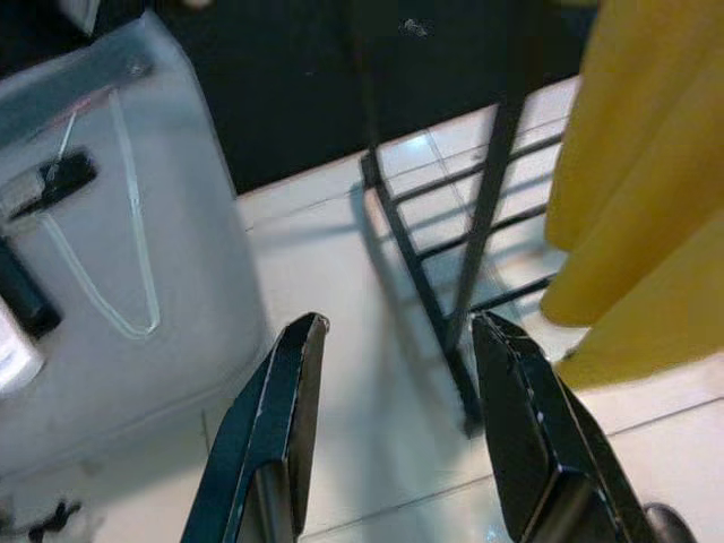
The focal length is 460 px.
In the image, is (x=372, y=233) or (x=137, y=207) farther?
(x=372, y=233)

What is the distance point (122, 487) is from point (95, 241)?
481 millimetres

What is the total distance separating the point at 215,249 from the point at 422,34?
0.777 metres

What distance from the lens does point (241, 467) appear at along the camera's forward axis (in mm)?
66

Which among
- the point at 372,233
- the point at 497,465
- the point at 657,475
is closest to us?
the point at 497,465

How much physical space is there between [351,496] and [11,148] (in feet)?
2.191

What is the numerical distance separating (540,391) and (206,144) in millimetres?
566

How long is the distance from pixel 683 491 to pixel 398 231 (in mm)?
578

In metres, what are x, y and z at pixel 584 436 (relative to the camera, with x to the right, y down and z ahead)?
(0.034, 0.025, 0.071)

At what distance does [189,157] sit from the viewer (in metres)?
0.552

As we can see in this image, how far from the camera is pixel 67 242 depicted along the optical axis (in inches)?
19.85

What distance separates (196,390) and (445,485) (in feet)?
1.404

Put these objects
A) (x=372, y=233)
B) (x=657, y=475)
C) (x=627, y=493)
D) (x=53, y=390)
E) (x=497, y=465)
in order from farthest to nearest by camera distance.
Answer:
1. (x=372, y=233)
2. (x=657, y=475)
3. (x=53, y=390)
4. (x=497, y=465)
5. (x=627, y=493)

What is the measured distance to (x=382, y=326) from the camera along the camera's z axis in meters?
0.804

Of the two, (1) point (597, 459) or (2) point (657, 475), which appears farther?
(2) point (657, 475)

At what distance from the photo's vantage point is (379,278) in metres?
0.841

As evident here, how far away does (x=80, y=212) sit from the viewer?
0.521 m

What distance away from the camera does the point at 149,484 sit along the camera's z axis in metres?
0.762

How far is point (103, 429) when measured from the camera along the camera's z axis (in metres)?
0.454

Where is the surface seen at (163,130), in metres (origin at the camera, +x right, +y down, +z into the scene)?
(-0.250, -0.180, 0.568)

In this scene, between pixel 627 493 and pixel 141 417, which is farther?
pixel 141 417

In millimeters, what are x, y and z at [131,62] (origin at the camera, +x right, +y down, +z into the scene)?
(-317, -290, 619)

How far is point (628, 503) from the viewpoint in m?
0.062
